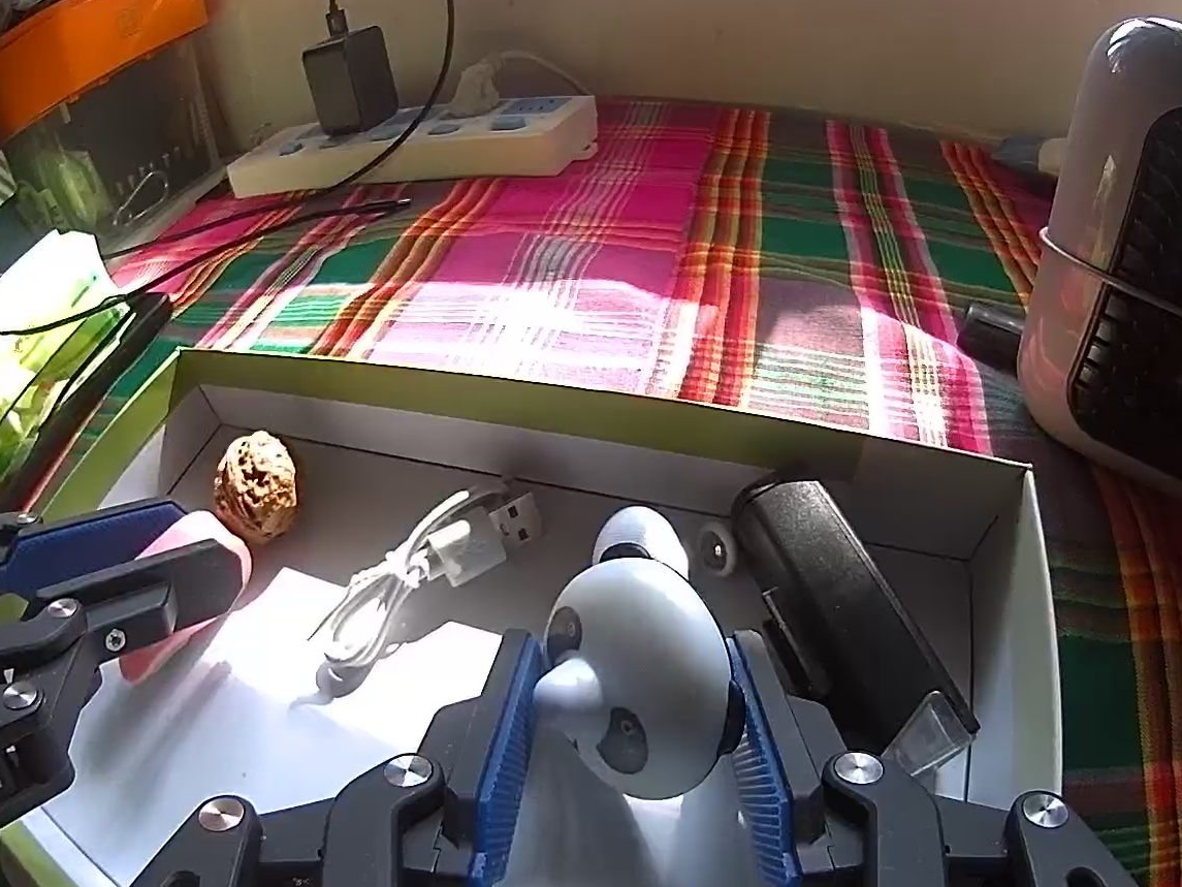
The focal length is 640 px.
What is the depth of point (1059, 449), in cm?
16.1
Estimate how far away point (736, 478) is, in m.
0.139
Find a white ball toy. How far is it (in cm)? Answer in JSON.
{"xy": [638, 689], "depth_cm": 10.1}
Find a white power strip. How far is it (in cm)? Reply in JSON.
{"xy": [535, 134], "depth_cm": 28.4}
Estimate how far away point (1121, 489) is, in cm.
14.9
